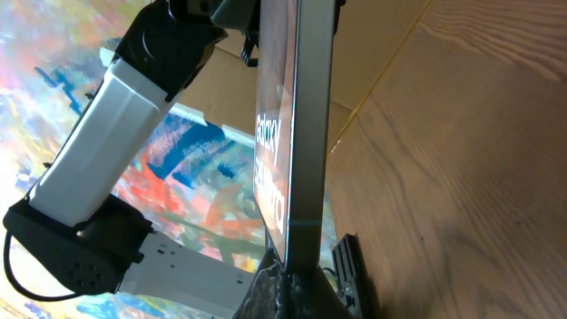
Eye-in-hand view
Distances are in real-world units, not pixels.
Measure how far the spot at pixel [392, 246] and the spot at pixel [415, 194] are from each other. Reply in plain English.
I'd say 0.093 meters.
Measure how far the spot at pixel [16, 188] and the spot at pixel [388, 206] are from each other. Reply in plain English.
I'd say 1.236 meters.
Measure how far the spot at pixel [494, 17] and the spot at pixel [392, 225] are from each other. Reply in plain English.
I'd say 0.371 meters.
